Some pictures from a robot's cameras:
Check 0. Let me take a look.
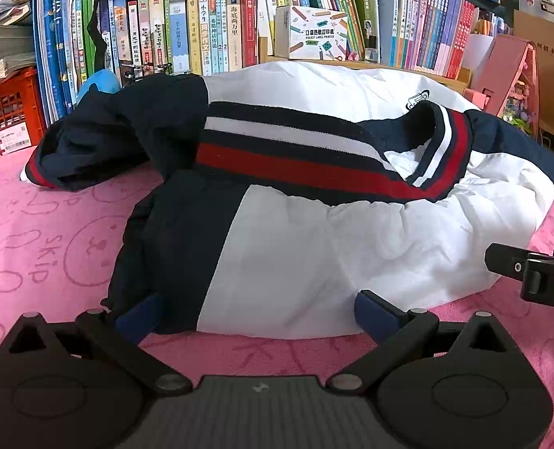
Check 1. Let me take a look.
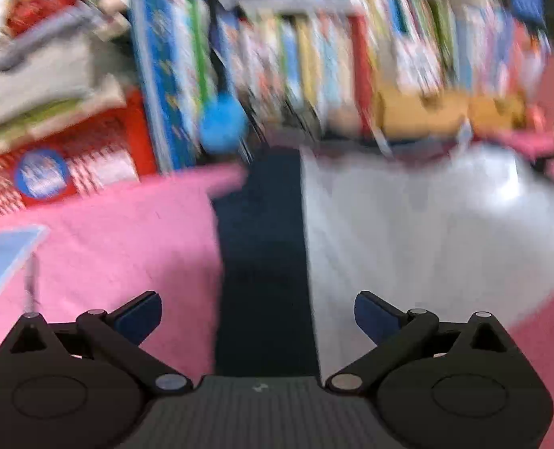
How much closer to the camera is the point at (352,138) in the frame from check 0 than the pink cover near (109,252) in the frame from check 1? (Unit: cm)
10.9

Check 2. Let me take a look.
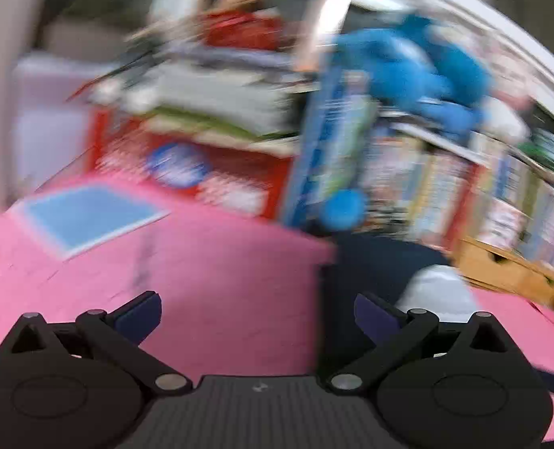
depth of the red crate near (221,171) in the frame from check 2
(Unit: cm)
46.6

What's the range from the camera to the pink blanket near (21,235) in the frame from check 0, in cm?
18.4

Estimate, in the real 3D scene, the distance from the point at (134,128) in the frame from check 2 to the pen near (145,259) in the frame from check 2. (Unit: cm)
25.5

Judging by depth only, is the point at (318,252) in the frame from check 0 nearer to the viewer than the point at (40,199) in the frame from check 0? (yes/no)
Yes.

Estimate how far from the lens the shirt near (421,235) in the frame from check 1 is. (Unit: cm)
23.7

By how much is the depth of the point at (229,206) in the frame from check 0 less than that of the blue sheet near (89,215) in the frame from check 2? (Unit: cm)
20.7

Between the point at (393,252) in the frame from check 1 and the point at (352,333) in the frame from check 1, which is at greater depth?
point at (393,252) in the frame from check 1

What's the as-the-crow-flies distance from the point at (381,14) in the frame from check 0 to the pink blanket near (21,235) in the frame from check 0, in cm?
64.6

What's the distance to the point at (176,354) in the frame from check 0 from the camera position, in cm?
12.9

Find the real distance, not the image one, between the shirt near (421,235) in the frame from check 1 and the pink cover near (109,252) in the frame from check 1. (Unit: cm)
29.6

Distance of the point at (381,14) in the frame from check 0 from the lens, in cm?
44.8

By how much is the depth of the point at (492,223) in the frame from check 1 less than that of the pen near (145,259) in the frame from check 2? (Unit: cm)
6.3

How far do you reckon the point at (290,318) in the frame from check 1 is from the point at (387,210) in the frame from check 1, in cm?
15.1

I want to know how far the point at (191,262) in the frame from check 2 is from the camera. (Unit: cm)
33.7

